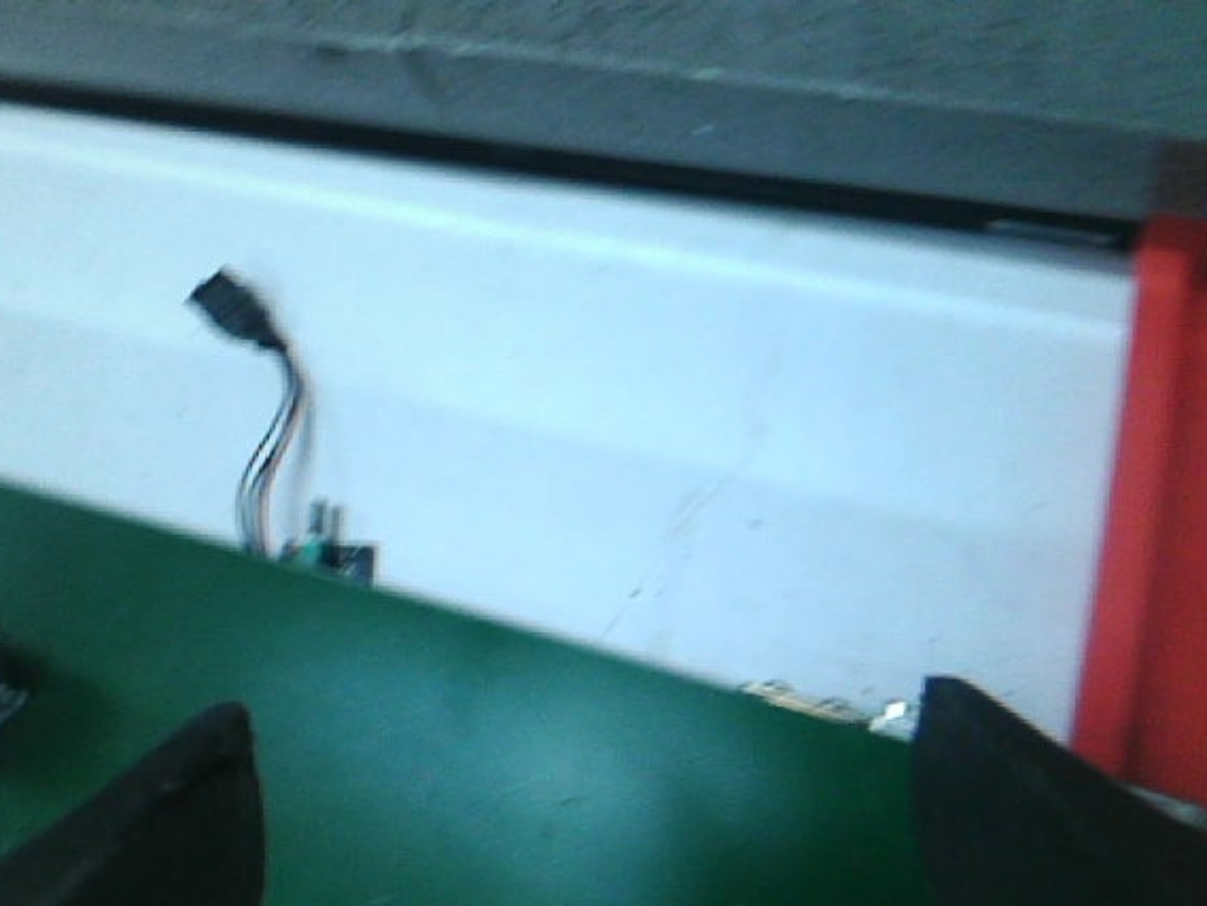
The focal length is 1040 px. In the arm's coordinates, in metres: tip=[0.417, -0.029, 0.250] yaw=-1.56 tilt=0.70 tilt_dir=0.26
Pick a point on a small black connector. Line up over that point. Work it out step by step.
Small black connector: pixel (234, 308)
Going straight down, the gripper lands at: (717, 797)
Gap right in the image ≈ -0.174 m
Gap up in the image ≈ 0.184 m
Image right, in the arm's axes = (cos(yaw), sin(yaw)) = (cos(-1.56), sin(-1.56)) = (0.011, -1.000)
Image up, in the arm's axes = (-sin(yaw), cos(yaw)) = (1.000, 0.011)
Move = gap right * image right + gap up * image up = -0.174 * (0.011, -1.000) + 0.184 * (1.000, 0.011) = (0.182, 0.176) m
Goal = tip + move = (0.417, -0.029) + (0.182, 0.176) = (0.599, 0.147) m
Length of the move = sqrt(0.182^2 + 0.176^2) = 0.253 m
Lined up before moving (within 0.02 m)? 0.253 >= 0.02, so no
